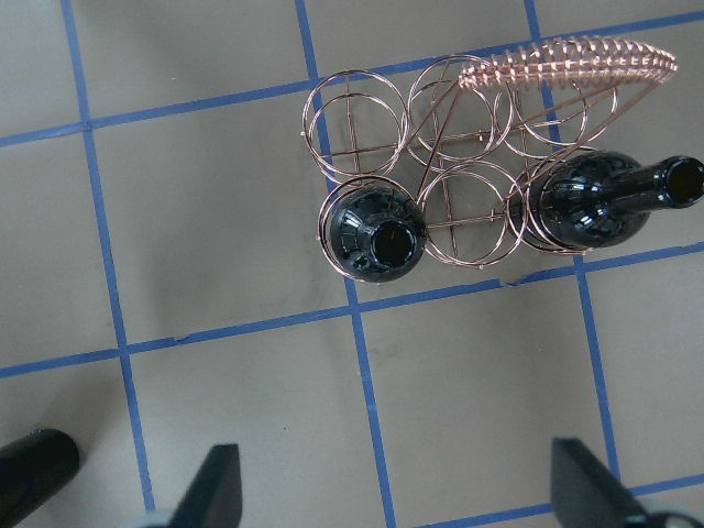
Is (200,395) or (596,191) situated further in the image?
(200,395)

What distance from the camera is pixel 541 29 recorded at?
0.53m

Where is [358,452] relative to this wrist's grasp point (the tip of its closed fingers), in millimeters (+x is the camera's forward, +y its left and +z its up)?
(370, 8, -138)

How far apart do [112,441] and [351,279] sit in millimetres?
301

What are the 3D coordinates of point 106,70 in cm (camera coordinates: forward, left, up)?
(53.3, 25.9, 20.2)

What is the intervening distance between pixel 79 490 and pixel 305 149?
428 millimetres

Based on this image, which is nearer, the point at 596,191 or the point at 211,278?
the point at 596,191

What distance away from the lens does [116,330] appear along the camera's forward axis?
53.2 cm

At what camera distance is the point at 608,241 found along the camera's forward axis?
0.37 metres

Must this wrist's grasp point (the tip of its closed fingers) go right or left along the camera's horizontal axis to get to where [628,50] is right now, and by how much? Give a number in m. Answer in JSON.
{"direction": "right", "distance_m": 0.099}

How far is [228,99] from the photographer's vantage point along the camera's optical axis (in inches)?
20.98

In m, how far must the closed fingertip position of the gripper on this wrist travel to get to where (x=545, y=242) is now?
0.35

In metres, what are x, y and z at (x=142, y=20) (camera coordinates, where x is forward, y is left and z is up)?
(0.534, 0.222, 0.255)

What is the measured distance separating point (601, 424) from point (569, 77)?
43.7 cm

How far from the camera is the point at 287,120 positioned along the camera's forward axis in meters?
0.53

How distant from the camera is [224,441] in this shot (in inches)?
20.92

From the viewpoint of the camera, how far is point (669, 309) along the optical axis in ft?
1.74

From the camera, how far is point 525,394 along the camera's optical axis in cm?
53.0

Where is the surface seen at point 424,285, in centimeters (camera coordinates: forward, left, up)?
(53.2, -7.2, -2.2)

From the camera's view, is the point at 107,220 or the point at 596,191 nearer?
the point at 596,191

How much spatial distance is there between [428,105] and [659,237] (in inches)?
10.90

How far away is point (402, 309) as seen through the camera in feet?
1.74

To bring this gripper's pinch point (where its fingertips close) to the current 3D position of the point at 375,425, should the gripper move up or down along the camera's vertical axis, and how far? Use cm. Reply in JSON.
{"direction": "down", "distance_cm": 10.9}

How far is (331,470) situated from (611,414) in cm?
29.5

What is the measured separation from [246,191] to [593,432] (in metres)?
0.44
